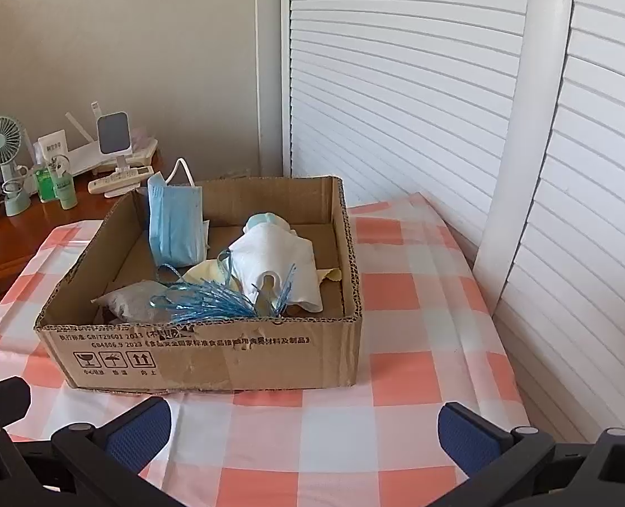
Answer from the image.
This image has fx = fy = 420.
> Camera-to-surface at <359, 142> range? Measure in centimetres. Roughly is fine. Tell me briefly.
Close to 74 cm.
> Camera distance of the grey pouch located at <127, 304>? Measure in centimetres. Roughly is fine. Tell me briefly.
Roughly 32 cm.
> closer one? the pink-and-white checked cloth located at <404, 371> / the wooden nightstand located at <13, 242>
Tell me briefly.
Looks like the pink-and-white checked cloth.
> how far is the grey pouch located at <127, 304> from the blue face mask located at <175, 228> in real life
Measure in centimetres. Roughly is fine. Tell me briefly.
Just about 12 cm.
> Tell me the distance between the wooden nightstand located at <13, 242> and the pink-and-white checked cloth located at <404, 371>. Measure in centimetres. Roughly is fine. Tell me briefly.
That's roughly 70 cm.
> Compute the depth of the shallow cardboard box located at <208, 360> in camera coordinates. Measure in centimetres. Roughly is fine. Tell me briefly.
I'd say 29 cm.
